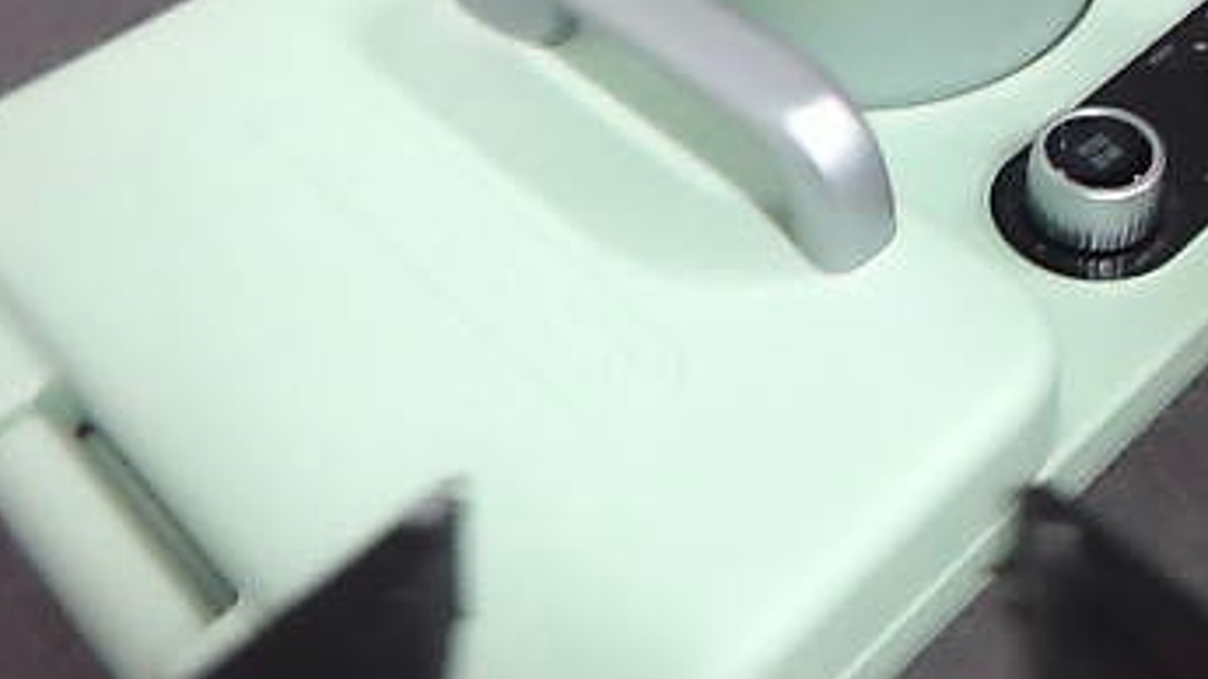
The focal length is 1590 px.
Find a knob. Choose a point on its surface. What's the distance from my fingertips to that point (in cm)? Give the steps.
Where the fingertips would meet: pixel (750, 540), depth ≈ 12.3 cm
Knob: pixel (1097, 159), depth ≈ 39.0 cm
Ahead = object depth - fingertip depth = 39.0 - 12.3 = 26.7 cm
Right of the fingertips ≈ 8.7 cm
Down from the fingertips ≈ -2.9 cm
Straight-line distance = sqrt(ahead^2 + right^2 + down^2) = sqrt(26.7^2 + 8.7^2 + (-2.9)^2) = 28.2 cm
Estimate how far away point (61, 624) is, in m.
0.403
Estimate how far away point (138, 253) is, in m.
0.373
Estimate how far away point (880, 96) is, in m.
0.426
